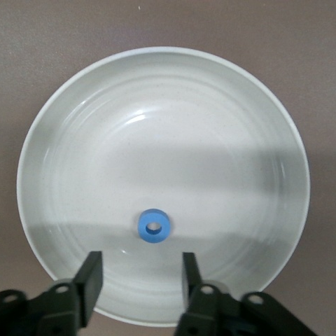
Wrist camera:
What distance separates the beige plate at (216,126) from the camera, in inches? 7.7 in
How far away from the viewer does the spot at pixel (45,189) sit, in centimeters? 19.2 cm
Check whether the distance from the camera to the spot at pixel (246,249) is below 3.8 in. no
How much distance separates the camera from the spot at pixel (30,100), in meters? 0.193 m
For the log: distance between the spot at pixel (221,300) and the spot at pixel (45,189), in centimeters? 14.2 cm
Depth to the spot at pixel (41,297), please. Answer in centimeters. 11.2 cm
